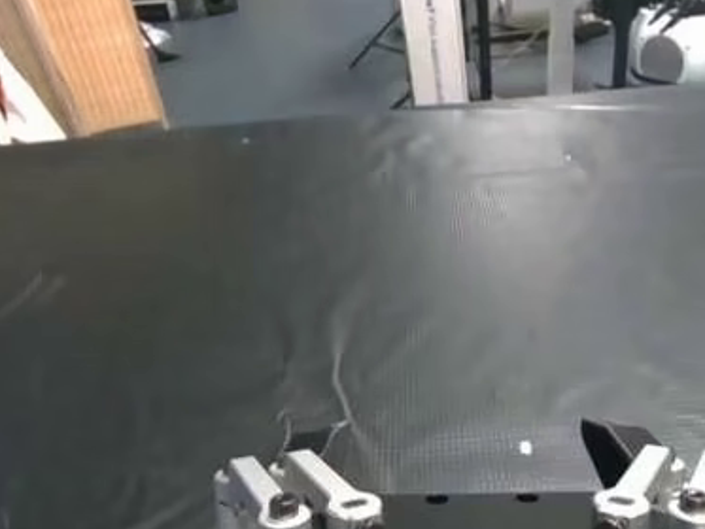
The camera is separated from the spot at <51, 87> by 2239 mm.
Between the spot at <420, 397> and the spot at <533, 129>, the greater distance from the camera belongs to the spot at <533, 129>.
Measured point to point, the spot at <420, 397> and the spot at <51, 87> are 2291 mm apart.
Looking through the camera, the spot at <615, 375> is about 279 mm away.
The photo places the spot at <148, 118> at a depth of 2865 mm.
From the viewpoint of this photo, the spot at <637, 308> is 313 mm away.
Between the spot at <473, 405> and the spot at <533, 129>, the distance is 304 mm.
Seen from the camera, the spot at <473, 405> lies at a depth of 282 mm.
